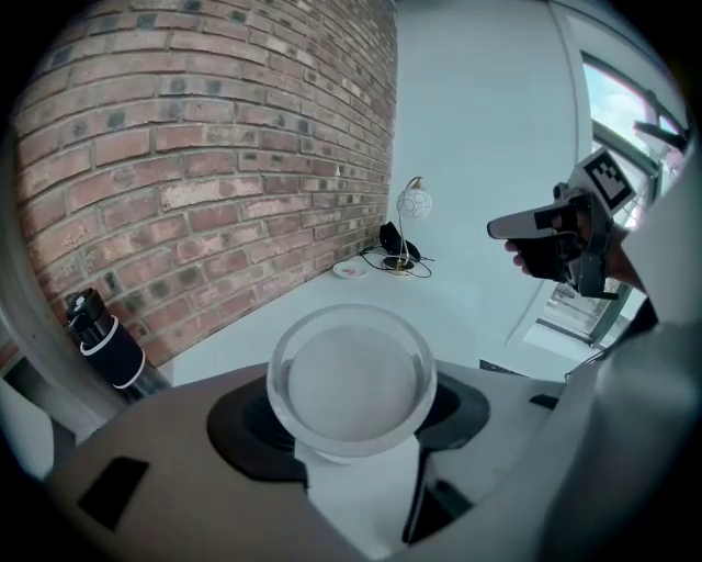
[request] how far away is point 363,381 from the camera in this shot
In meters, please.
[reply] 0.075 m.
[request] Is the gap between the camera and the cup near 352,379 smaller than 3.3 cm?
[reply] Nope.
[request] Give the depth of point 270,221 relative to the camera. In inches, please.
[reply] 16.4 in.
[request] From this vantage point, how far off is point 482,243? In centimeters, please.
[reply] 79.7 cm.
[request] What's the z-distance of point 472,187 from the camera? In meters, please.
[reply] 0.719 m.
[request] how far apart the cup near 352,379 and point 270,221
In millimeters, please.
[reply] 459 mm.
